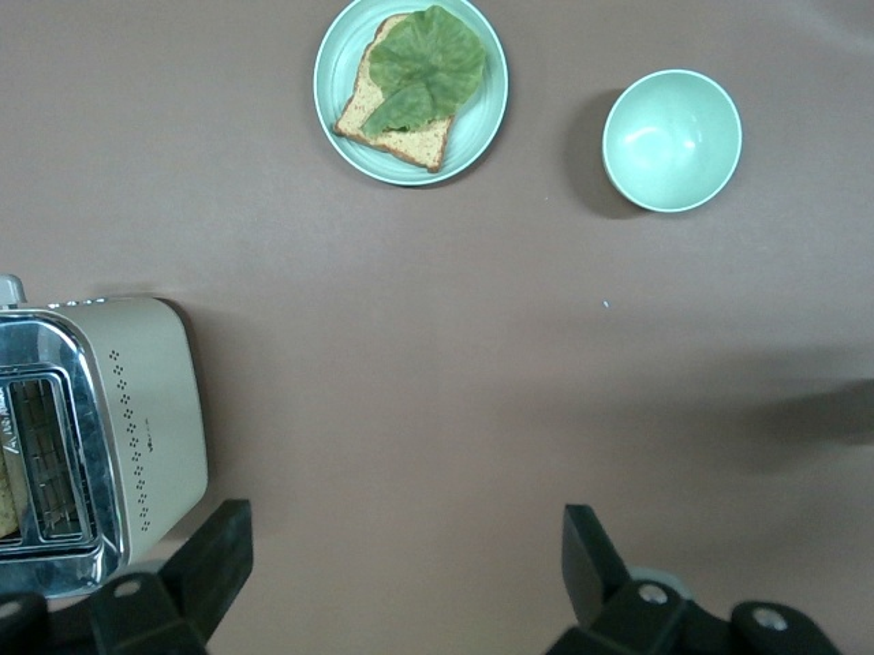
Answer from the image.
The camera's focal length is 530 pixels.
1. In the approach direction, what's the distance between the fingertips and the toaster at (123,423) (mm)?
roughly 289 mm
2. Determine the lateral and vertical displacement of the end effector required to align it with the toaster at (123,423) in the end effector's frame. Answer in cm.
26.6 cm to the left and 4.2 cm down
